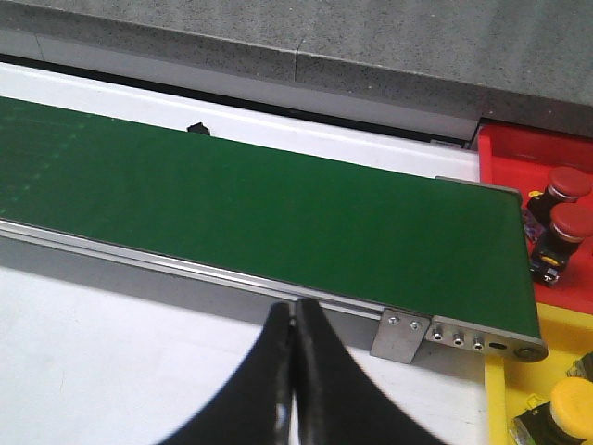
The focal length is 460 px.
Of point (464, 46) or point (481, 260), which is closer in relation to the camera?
point (481, 260)

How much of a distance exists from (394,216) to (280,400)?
0.330 m

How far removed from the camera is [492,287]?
0.343m

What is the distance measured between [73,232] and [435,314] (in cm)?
28.0

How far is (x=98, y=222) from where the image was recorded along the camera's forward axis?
36.6cm

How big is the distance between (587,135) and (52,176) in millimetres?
548

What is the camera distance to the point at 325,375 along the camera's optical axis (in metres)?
0.079

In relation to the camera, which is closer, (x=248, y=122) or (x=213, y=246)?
(x=213, y=246)

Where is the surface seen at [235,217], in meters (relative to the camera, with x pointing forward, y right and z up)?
(0.378, -0.048, -0.005)

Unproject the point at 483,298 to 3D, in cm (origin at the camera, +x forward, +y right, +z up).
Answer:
(33.7, 13.9, -6.3)

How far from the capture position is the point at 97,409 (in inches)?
13.29

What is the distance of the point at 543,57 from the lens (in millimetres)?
546

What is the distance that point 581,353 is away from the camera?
1.249 ft

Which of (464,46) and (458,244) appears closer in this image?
(458,244)

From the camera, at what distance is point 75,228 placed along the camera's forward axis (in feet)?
1.186

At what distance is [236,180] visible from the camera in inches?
16.09

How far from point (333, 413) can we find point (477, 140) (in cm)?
54.5

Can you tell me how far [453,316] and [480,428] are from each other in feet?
0.303

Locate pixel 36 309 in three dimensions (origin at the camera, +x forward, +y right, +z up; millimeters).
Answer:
(391, -218, -83)

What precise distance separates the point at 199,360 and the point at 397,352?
0.158 m

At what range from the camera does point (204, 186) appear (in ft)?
1.316

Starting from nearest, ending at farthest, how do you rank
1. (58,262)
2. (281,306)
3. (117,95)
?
(281,306) → (58,262) → (117,95)

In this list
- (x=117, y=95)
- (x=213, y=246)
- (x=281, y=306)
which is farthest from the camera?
(x=117, y=95)
